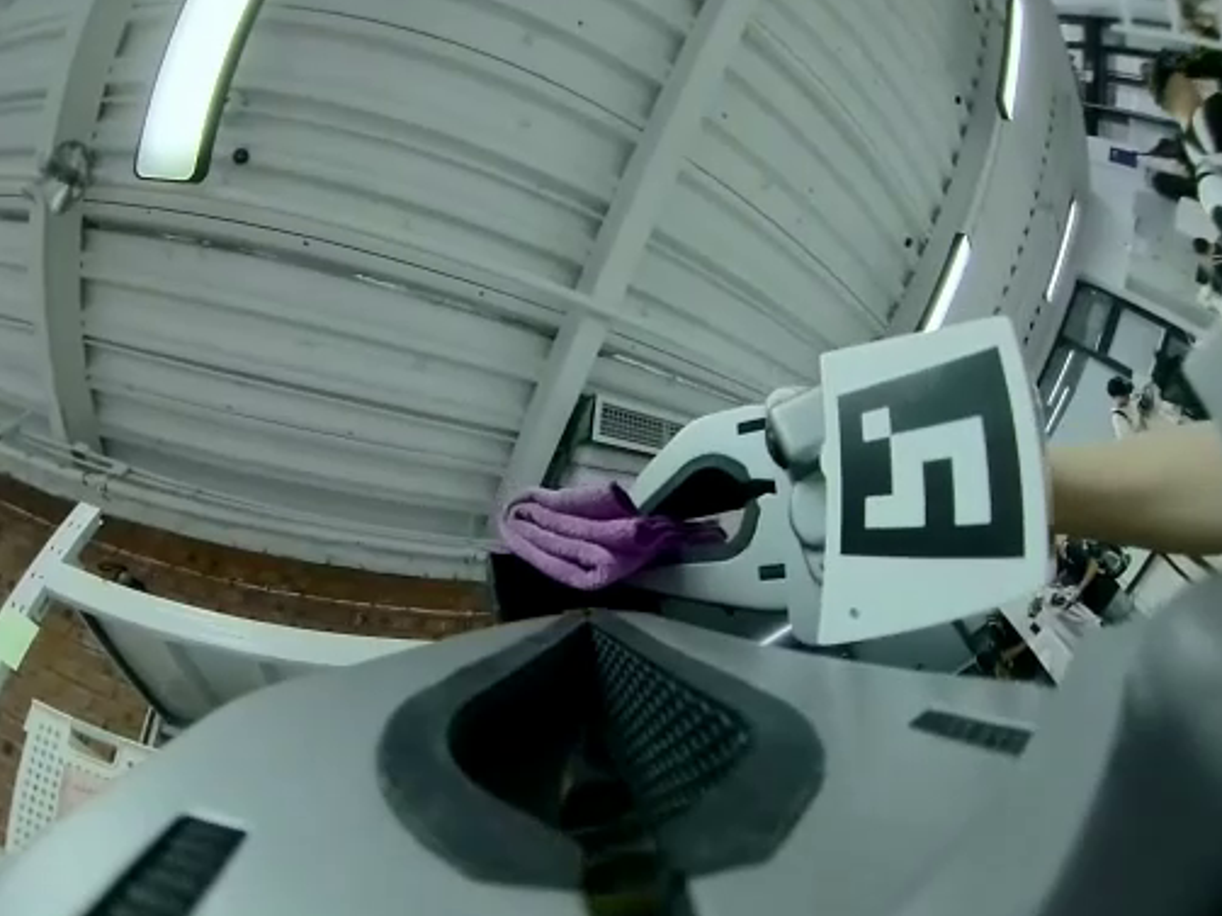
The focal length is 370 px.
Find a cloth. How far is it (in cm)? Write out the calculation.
Location: (574, 533)
Edge pixels: (605, 483), (617, 584)
Span in the image = sqrt((617 - 605)^2 + (584 - 483)^2) = 102 px
True span: about 4.7 cm
Depth = focal length * true span / span in the image = 370 * 4.7 / 102 = 17.0 cm
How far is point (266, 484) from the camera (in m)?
1.29
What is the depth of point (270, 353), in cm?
107.6
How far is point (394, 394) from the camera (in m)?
1.29
